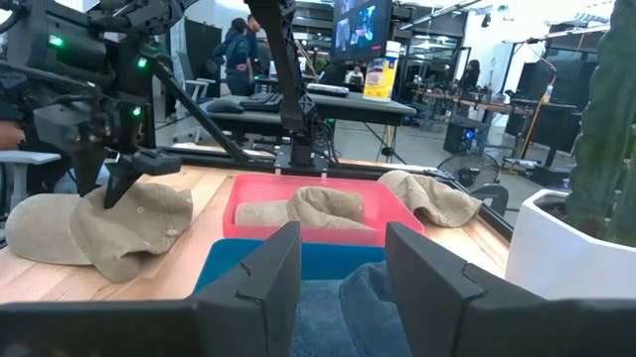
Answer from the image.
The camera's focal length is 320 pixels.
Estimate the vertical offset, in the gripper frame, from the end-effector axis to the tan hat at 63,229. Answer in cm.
down 14.1 centimeters
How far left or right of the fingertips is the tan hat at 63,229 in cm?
left 32.5 centimeters
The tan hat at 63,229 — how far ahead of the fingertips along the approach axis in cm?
~25.3 centimeters
